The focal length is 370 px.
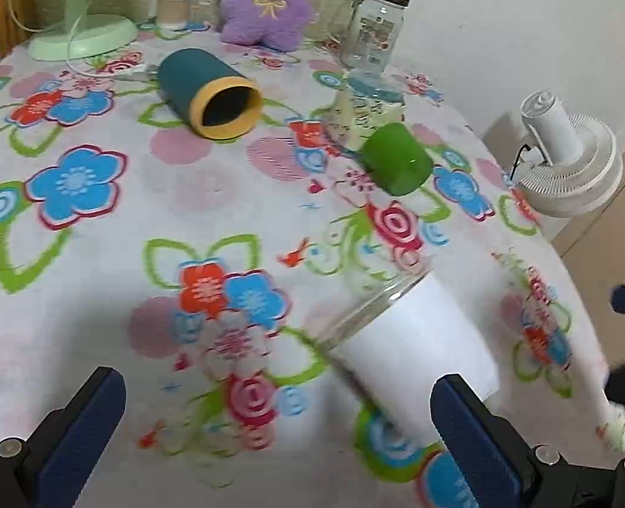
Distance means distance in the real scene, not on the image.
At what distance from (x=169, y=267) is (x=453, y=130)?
0.438 meters

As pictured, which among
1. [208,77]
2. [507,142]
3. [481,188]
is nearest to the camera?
[208,77]

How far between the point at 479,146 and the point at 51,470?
562 millimetres

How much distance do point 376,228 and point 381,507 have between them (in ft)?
0.669

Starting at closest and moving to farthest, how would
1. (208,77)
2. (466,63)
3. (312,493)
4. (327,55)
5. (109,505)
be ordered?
(109,505)
(312,493)
(208,77)
(327,55)
(466,63)

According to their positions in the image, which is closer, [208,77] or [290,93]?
[208,77]

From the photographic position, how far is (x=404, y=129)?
0.316 meters

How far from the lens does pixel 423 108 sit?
1.649ft

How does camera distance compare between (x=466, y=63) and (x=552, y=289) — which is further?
(x=466, y=63)

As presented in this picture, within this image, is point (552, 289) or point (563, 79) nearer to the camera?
point (552, 289)

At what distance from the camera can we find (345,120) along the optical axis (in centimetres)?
33.3

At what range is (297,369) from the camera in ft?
0.654

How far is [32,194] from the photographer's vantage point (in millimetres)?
218

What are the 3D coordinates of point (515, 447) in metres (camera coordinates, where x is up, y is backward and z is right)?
(-0.046, -0.071, 0.051)

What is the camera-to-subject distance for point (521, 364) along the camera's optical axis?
0.818 ft

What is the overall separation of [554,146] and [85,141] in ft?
2.737

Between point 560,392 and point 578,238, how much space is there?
122.1cm

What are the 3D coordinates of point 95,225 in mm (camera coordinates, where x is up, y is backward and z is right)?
(21, -219, -147)

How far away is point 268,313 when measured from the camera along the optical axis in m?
0.217

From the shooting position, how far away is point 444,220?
0.330 metres

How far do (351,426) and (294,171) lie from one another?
209mm

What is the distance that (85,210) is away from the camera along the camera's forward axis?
0.224 meters

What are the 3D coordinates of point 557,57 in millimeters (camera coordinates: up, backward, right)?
(488, -670, 625)
